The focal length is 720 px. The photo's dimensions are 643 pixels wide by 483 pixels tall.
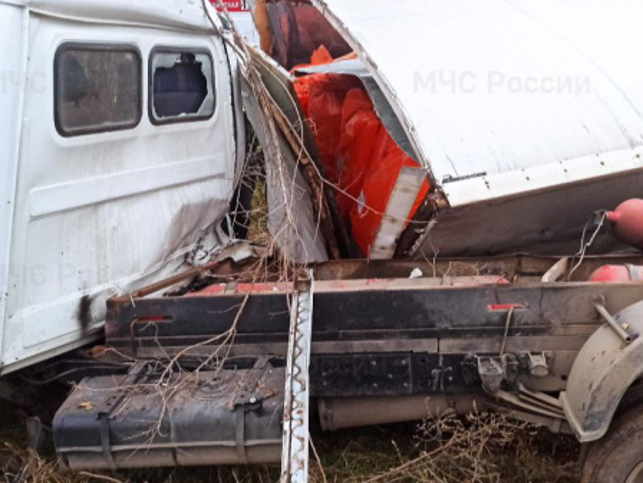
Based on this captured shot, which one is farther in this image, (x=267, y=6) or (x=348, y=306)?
(x=267, y=6)

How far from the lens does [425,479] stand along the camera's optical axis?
322 cm

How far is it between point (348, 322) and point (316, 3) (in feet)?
5.98

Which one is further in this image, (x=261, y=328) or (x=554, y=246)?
(x=554, y=246)

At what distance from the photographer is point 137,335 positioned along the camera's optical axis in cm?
323

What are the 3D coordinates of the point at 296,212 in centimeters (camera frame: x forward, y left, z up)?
(410, 14, 17)

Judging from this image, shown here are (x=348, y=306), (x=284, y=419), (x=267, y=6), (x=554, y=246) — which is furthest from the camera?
(x=267, y=6)

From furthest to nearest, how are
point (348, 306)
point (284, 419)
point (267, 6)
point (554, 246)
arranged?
1. point (267, 6)
2. point (554, 246)
3. point (348, 306)
4. point (284, 419)

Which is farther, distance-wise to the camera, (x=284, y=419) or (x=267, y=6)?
(x=267, y=6)

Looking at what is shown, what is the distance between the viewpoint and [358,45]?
3588 millimetres

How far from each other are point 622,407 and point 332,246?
2.04 meters

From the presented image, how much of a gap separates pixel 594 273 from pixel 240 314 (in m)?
1.60

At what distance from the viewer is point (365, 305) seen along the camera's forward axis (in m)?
3.07

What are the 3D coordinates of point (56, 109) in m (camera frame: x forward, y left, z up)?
(3.00, 1.09, 0.54)

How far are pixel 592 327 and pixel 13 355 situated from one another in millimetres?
2379

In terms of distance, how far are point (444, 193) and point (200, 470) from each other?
1.75 metres

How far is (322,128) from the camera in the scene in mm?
4629

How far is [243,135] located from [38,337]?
1849 millimetres

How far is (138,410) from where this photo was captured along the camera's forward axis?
286 cm

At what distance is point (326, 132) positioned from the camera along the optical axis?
4616 millimetres

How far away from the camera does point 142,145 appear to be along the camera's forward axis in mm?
3495

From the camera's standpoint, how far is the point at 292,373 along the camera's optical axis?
274cm

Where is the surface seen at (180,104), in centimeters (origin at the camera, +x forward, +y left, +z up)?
(377, 73, 71)
